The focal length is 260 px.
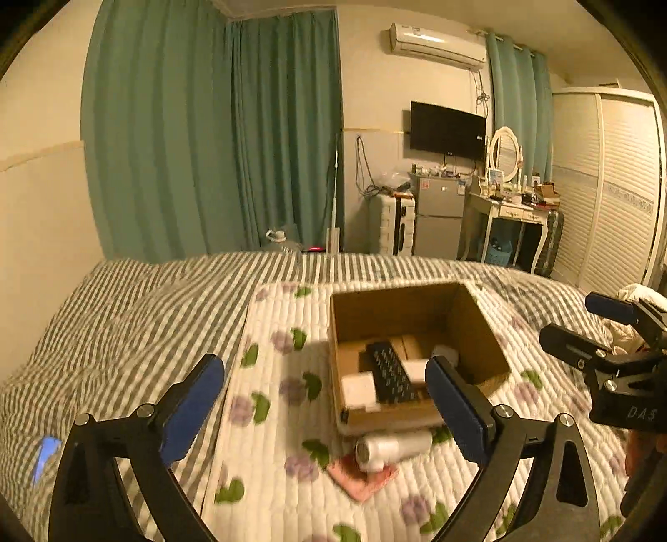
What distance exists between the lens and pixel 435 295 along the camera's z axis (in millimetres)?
385

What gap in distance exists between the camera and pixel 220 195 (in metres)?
1.71

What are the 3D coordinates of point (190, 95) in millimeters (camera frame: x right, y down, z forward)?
(-795, -1142, 1066)

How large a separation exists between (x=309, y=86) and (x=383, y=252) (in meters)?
1.54

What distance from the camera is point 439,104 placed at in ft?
5.28

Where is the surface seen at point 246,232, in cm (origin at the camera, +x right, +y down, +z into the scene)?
(-69.8, -48.6, 222.0)

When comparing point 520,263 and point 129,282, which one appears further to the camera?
point 520,263

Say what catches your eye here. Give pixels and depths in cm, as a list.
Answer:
- black remote [392, 373]: 33.4 cm
- pink cloth [358, 479]: 23.7 cm
- white cylinder [392, 448]: 24.1 cm
- white floral quilt [291, 479]: 23.4 cm
- open cardboard box [479, 333]: 32.0 cm

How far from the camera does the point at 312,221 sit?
2.23 metres

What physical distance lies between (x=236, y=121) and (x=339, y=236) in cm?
138.1

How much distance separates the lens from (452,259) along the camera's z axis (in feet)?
6.21

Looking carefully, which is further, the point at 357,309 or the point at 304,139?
the point at 304,139

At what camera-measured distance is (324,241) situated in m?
2.27

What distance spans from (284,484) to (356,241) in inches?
84.43

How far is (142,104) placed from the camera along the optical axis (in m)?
0.72

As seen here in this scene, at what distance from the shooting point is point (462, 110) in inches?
62.88

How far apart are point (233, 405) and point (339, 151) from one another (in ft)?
6.83

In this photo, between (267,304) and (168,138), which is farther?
(168,138)
